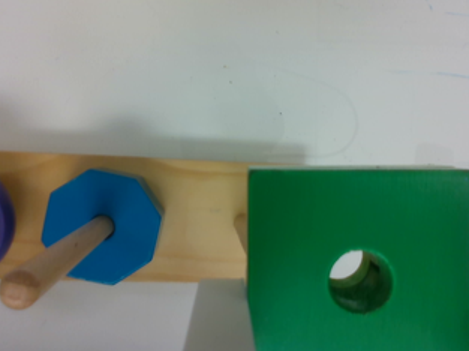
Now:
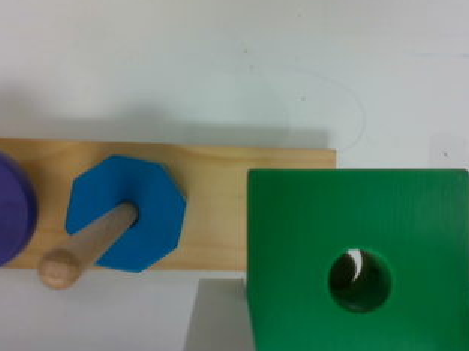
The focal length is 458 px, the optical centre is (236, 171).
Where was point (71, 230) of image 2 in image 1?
[47, 242]
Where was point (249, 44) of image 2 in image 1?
[228, 59]
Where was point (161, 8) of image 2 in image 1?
[141, 23]
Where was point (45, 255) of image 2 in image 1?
[5, 277]
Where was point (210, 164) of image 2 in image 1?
[187, 177]
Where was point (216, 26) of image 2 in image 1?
[196, 41]
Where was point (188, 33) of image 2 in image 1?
[167, 48]
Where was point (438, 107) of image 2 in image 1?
[413, 123]
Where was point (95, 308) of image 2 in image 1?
[72, 318]
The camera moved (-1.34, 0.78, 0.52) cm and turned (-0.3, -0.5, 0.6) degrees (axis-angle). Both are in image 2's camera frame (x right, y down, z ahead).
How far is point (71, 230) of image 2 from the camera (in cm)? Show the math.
Same point in image 1: (47, 242)
Lens distortion: small
With the camera's turn undone = (47, 242) rotated by (0.3, 0.5, -0.6) degrees = (53, 241)
Disparity in x = 53 - 71 = -18 px
Pixels from centre = 53 - 236 = -183 px
Depth = (focal length · move right - pixels from centre · move ahead) / disparity = (458 · (-1.34) - (-183) · 0.52) / (-18) = (-613.72 - (-95.16)) / (-18) = -518.56 / (-18) = 28.8 cm
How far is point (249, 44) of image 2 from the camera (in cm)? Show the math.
Same point in image 1: (228, 59)
Lens distortion: small
With the camera's turn undone = (228, 59) rotated by (0.3, 0.5, -0.6) degrees = (231, 57)
Disparity in x = 231 - 249 = -18 px
Pixels from centre = 231 - 236 = -5 px
Depth = (focal length · move right - pixels from centre · move ahead) / disparity = (458 · (-1.34) - (-5) · 0.52) / (-18) = (-613.72 - (-2.6)) / (-18) = -611.12 / (-18) = 34.0 cm
